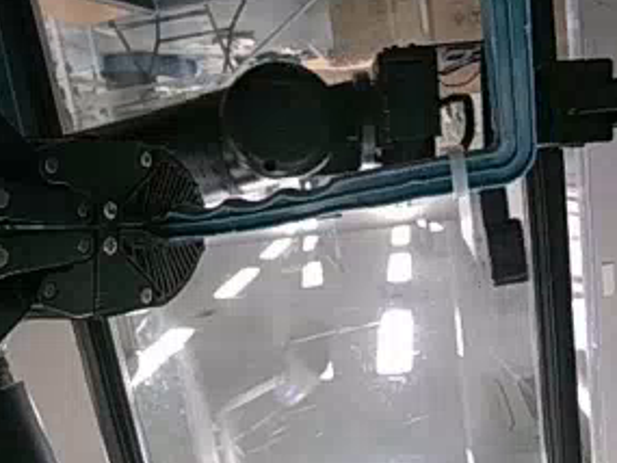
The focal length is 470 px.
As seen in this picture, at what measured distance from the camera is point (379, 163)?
33.2cm

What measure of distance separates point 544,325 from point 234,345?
0.356 meters

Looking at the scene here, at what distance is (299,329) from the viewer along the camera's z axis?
0.561 meters

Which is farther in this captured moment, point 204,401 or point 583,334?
point 204,401

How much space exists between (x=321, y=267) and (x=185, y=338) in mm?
193

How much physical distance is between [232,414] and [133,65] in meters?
0.434

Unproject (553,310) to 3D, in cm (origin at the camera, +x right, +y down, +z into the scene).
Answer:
(25.9, 8.4, 47.5)

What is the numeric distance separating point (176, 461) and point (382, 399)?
284 mm

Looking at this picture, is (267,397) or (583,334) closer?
(583,334)

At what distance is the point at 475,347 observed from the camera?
1.725 ft

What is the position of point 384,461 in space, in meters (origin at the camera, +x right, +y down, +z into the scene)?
(0.094, 0.285, 0.573)

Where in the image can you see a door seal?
(345,191)

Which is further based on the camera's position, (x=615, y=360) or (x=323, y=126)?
(x=615, y=360)

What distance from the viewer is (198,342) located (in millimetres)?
587

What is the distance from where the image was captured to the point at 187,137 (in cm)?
30.6

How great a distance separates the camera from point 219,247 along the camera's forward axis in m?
0.561

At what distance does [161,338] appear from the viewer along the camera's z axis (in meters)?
0.593

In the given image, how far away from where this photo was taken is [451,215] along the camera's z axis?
506 mm
